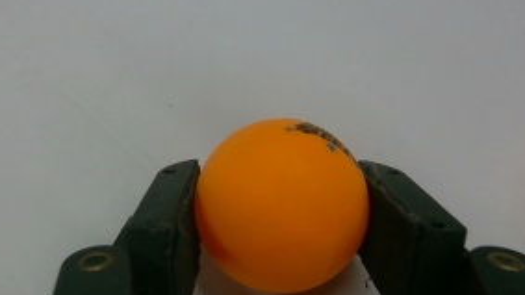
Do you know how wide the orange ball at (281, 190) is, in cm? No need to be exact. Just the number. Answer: 3
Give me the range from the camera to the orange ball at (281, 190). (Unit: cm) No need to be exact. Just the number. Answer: 7
